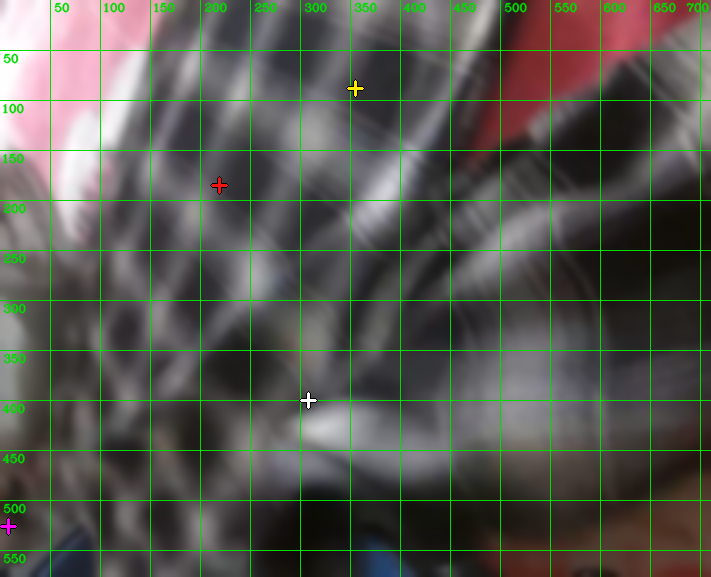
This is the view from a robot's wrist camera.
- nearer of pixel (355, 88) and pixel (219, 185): Pixel (355, 88).
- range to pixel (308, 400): 9.0 inches.
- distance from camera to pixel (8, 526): 19.7 inches.
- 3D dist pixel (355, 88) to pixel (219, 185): 3.6 inches.
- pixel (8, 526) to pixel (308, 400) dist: 17.8 inches.
